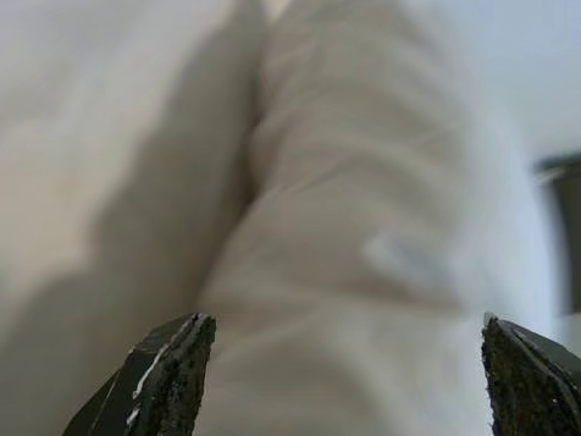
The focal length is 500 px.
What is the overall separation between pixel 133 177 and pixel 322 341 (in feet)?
0.419

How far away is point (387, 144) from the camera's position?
201 millimetres

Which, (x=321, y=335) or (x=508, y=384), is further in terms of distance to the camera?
(x=321, y=335)

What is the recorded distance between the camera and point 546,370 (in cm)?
8.7

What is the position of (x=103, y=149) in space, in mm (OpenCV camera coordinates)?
(-79, -29, 208)

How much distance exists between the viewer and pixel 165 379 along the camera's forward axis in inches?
3.27

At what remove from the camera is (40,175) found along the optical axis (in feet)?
0.556

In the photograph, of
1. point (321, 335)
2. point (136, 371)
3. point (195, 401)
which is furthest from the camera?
point (321, 335)

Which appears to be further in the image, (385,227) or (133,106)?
(133,106)

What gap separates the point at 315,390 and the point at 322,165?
4.20 inches

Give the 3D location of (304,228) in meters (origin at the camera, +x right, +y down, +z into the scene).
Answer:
(0.005, 0.004, 0.175)

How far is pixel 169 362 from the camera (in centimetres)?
8.6

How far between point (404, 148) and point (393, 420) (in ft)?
0.364

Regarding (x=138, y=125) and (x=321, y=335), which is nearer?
(x=321, y=335)

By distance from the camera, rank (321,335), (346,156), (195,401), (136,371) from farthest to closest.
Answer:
1. (346,156)
2. (321,335)
3. (195,401)
4. (136,371)

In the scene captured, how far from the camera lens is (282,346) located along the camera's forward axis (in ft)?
0.447

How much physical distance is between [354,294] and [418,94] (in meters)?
0.112

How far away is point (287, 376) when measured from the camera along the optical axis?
0.416 feet

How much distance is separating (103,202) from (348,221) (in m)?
0.099

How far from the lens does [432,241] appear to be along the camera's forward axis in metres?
0.164

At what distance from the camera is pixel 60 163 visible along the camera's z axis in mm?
181

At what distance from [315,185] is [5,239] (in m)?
0.110

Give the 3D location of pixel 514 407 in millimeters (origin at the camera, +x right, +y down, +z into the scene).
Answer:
(43, 37, 96)
